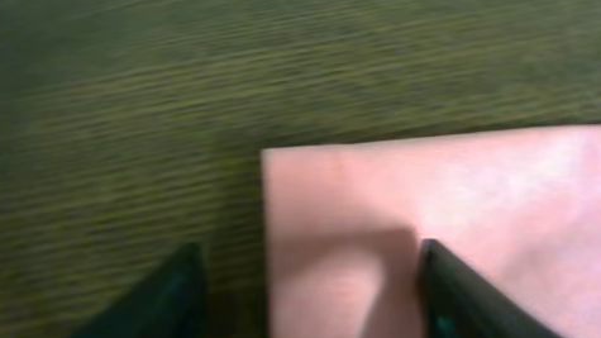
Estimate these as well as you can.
Q: State the gripper-frame displacement from the fingertips to the pink cloth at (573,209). Use centimetres. Count right and down and forward as positive.
A: (+6.7, -0.5, +1.3)
